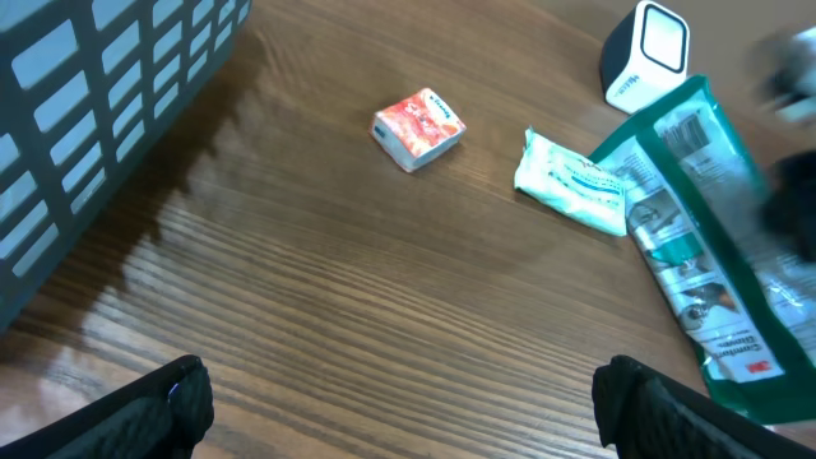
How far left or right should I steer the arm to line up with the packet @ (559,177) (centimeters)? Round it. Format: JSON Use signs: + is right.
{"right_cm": 14}

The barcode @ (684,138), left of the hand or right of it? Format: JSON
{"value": "right"}

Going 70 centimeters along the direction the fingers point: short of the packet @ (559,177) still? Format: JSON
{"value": false}

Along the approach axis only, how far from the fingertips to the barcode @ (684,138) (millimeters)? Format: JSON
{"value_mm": 285}

